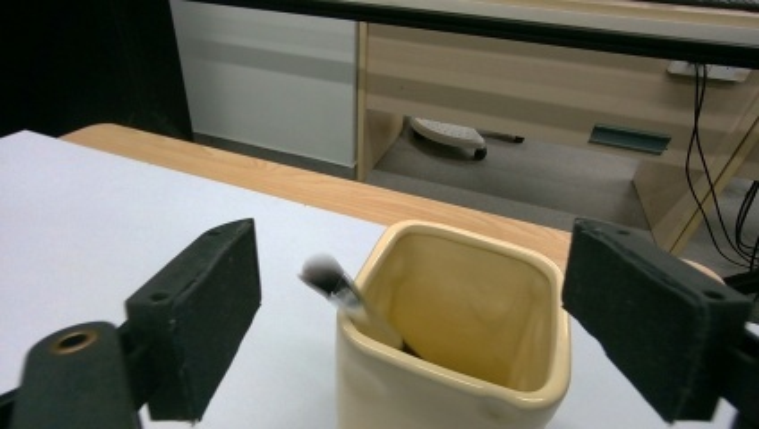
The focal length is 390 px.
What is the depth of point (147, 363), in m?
0.063
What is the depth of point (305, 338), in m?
0.262
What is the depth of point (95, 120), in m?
1.311
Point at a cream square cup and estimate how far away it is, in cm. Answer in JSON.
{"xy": [464, 290], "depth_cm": 20.1}
